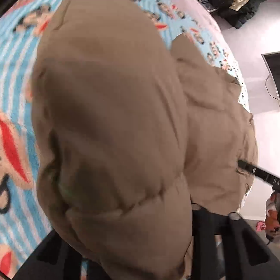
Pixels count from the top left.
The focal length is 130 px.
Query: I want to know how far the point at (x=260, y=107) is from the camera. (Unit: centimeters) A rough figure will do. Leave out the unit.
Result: 104
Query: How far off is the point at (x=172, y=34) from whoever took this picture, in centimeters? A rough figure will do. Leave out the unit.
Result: 29
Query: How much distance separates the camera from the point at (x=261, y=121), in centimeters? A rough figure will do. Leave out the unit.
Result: 106
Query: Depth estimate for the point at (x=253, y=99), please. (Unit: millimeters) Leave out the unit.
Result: 1085
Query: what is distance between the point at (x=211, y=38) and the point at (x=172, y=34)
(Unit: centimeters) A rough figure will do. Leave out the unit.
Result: 50
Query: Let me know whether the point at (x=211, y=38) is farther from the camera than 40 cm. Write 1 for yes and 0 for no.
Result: 1
